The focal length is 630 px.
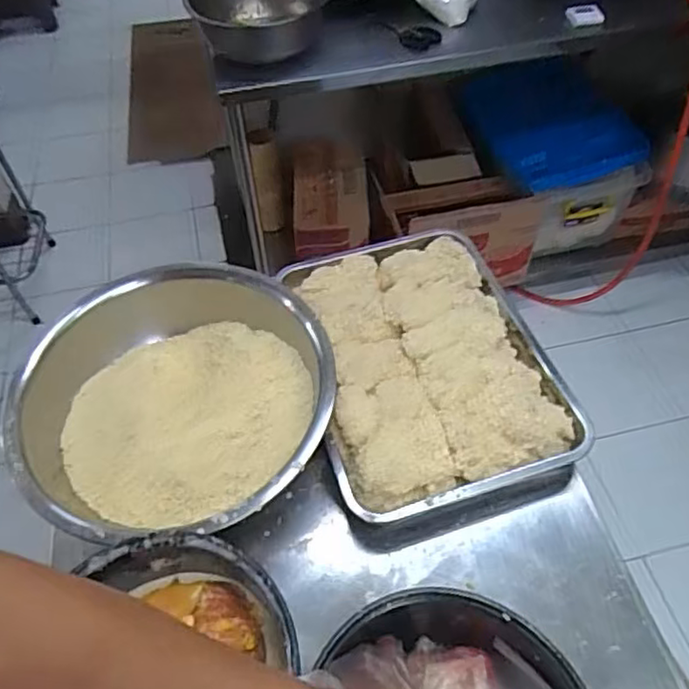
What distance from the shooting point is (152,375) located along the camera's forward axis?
776 mm

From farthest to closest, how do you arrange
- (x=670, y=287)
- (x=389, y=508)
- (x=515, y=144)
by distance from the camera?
(x=670, y=287)
(x=515, y=144)
(x=389, y=508)

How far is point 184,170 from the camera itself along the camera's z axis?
7.069ft

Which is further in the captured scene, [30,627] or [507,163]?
[507,163]

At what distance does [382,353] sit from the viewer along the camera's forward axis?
0.76 m

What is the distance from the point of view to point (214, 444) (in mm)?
710

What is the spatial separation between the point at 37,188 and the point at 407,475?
2.03 meters

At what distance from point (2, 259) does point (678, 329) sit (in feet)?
6.26

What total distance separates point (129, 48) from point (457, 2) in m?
1.86

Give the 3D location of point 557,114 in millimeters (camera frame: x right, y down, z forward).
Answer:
(524, -567, 1547)

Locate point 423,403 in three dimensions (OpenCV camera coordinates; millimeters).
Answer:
(88, 65, 703)

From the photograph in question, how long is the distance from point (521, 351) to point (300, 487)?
32.1cm

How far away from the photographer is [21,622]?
1.030 feet

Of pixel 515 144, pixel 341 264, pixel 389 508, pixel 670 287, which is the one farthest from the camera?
pixel 670 287

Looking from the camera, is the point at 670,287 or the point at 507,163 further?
the point at 670,287

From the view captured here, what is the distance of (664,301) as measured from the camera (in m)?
1.83

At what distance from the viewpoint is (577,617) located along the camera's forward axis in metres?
0.63

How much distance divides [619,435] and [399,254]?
0.97m

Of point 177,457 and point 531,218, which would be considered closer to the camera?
point 177,457

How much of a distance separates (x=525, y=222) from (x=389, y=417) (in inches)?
44.23

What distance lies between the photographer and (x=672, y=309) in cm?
180.9

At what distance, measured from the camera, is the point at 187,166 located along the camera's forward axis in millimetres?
2201

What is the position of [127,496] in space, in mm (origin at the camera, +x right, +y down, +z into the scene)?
(-236, 164, 687)
